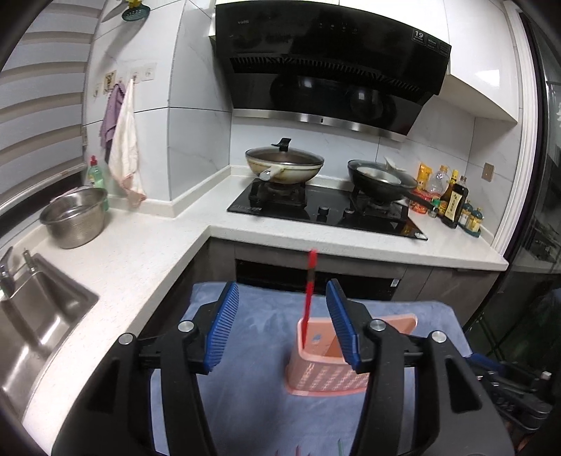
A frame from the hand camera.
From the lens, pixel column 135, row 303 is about 33.0 cm away.
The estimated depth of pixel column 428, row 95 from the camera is 62.5 cm.
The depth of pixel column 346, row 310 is 8.7 cm.
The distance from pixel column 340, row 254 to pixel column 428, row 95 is 77.8 cm.
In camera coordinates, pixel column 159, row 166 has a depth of 58.0 cm.
